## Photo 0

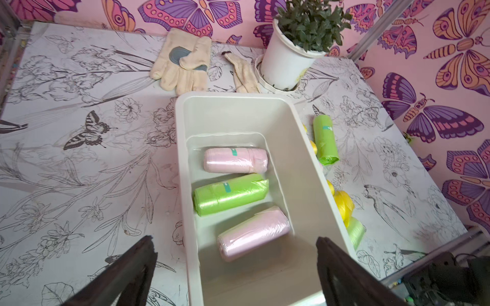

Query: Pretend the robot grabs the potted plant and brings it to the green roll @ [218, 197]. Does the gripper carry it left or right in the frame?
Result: left
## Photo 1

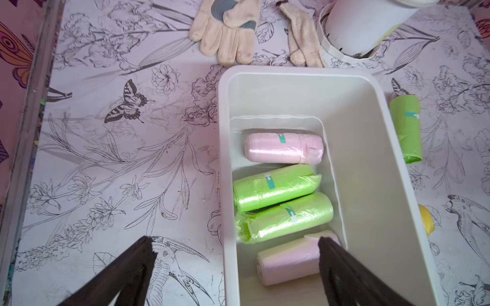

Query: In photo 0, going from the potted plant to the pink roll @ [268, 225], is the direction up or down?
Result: down
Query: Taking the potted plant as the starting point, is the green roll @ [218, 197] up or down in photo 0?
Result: down
